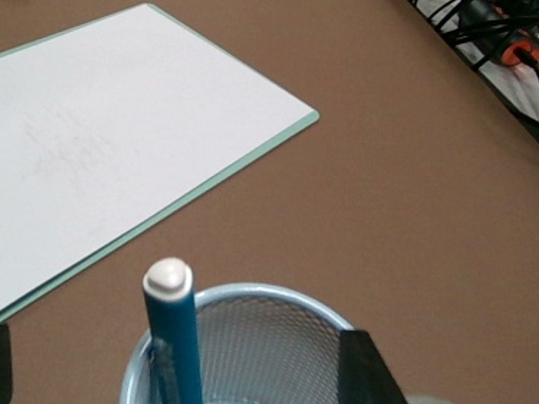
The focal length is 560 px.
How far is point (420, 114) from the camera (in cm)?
46.7
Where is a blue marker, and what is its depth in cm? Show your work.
Location: (175, 368)
Endpoints: (155, 362), (201, 359)
Apparent size = √((201 − 155)² + (362 − 359)²) = 46 px
Physical size ≈ 1.5 cm
Distance = focal length × physical size ÷ apparent size = 560 × 1.5 ÷ 46 = 18.3 cm
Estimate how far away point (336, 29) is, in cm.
55.8
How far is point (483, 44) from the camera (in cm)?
56.3
